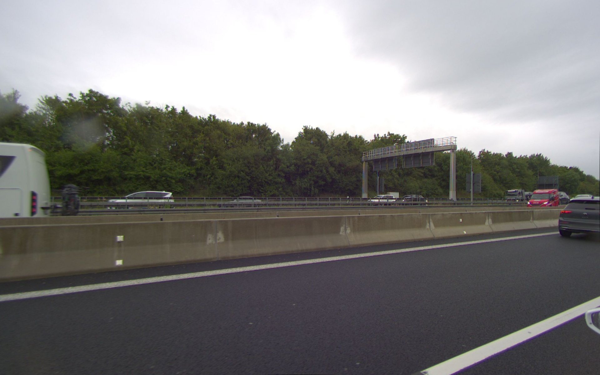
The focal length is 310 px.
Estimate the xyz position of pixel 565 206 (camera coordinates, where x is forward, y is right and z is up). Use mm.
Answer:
(10235, 8770, -544)

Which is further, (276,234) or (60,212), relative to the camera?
(60,212)

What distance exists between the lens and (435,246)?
8.16 meters

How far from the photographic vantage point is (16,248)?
16.2 feet

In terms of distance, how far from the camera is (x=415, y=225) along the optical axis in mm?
9837

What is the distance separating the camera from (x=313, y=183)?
2014 inches

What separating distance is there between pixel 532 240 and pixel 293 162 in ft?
143

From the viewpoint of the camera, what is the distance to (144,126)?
1707 inches

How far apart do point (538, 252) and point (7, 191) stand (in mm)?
13947

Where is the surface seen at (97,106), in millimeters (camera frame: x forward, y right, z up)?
(38031, -25258, 9856)

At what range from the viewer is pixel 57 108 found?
35891 mm

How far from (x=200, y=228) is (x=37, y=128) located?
4183 centimetres

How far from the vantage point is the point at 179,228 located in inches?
245

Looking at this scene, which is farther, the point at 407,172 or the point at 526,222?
the point at 407,172

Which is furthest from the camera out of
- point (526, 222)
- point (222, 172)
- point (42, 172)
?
point (222, 172)

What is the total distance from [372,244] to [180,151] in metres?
40.0

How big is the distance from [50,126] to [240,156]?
75.0 ft

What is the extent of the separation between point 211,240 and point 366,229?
435 cm

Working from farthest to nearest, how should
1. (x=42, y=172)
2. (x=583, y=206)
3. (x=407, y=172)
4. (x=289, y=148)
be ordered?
(x=407, y=172), (x=289, y=148), (x=583, y=206), (x=42, y=172)

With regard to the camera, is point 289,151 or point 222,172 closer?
point 222,172

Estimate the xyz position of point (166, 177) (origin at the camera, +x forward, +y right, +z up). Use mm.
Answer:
(41629, -18418, 1515)

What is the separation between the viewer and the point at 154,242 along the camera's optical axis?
595 cm

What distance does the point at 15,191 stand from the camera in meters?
8.38
